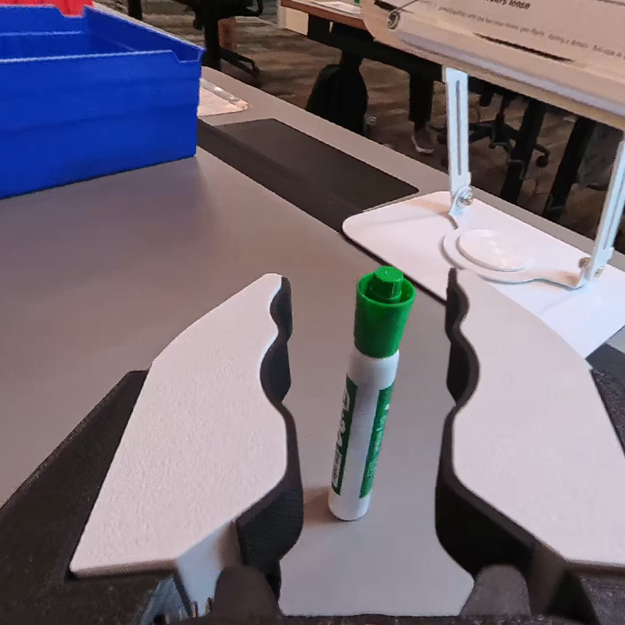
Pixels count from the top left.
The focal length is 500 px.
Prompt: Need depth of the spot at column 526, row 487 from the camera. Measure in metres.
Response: Around 0.068 metres.

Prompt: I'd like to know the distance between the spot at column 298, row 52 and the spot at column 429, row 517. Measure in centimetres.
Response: Around 529.5 centimetres.

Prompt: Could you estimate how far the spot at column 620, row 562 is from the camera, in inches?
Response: Around 2.3 inches.

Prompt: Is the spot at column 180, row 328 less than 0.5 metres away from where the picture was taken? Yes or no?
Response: Yes.

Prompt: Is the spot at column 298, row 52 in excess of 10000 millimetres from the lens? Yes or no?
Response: No.

